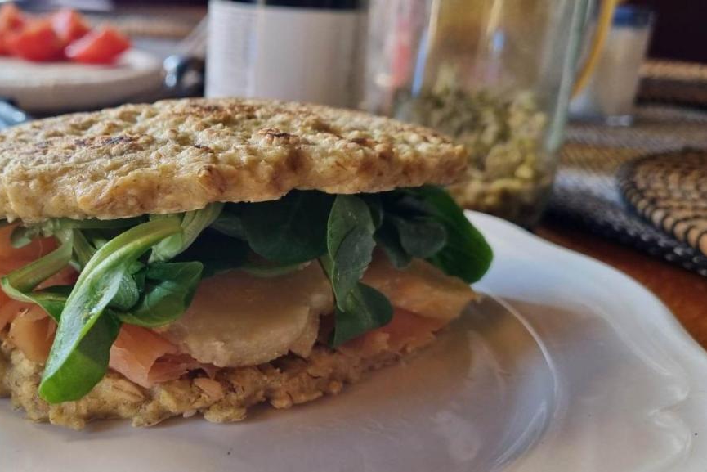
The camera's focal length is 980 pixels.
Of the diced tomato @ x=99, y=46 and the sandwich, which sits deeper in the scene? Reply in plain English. I think the diced tomato.
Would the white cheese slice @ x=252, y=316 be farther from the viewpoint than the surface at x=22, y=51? Nope
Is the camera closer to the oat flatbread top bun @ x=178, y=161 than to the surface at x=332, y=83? Yep
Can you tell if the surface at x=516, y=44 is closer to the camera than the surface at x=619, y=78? Yep
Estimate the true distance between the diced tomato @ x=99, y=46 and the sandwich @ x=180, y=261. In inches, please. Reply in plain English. Straight line: 13.1 inches.
